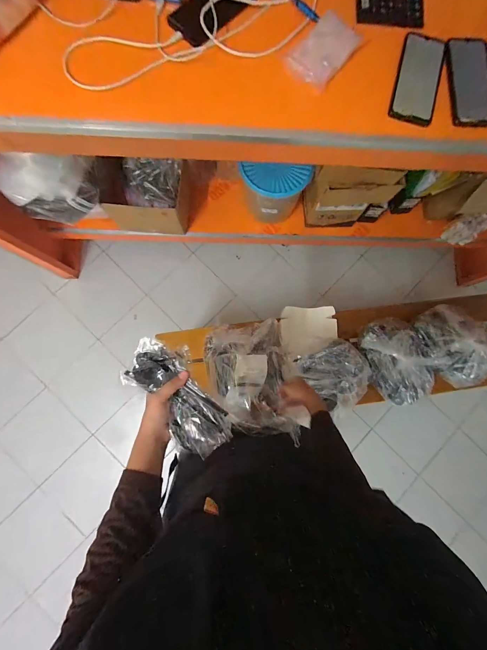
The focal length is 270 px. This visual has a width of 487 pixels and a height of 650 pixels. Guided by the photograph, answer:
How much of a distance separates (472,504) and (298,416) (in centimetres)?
143.0

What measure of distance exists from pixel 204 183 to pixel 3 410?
1407 mm

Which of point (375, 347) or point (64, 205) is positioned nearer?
point (375, 347)

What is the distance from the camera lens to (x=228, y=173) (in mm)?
1207

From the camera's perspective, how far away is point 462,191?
3.567 ft

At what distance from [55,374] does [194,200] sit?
1.033m

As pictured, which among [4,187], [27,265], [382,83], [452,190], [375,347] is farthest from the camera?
[27,265]

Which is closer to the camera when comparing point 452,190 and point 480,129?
point 480,129

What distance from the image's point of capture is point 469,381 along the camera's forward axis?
73.8 cm

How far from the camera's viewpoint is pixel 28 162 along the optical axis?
2.464 feet

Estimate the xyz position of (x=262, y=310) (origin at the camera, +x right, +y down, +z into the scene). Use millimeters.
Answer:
(106, -78, 1512)

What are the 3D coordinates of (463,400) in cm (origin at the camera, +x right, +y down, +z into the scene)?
(104.1, 35.9, 124.3)

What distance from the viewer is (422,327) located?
2.620 ft

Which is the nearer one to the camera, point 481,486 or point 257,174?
point 257,174

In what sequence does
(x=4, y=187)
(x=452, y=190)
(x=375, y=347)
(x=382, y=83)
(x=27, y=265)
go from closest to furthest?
(x=382, y=83)
(x=375, y=347)
(x=4, y=187)
(x=452, y=190)
(x=27, y=265)

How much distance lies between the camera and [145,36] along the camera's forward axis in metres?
0.514

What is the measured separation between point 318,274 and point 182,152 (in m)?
0.815

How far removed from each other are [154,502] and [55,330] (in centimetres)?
127.4

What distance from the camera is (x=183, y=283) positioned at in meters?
1.416

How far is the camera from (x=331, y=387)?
29.49 inches

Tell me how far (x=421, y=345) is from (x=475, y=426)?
875mm

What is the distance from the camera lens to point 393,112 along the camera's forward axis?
496 mm

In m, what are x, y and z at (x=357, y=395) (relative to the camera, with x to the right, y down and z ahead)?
(0.312, 0.194, 0.735)
